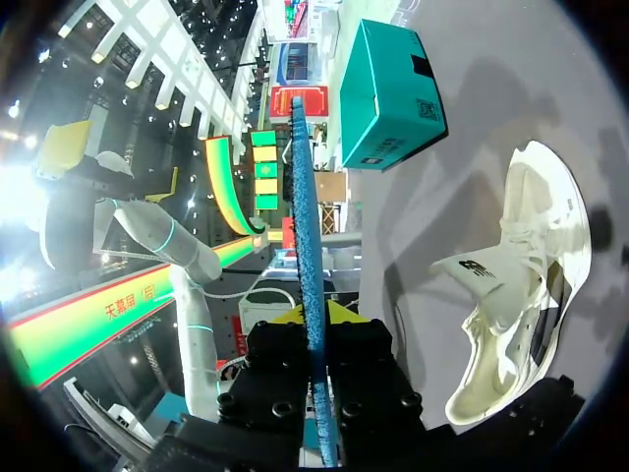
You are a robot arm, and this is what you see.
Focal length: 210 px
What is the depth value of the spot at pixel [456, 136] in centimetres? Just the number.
28
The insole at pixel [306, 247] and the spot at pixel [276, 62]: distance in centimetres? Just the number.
866
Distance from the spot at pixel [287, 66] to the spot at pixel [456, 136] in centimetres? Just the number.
800
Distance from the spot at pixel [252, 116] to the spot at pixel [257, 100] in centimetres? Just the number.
76
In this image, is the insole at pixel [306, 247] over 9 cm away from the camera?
no
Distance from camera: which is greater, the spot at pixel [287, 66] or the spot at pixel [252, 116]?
spot at pixel [252, 116]
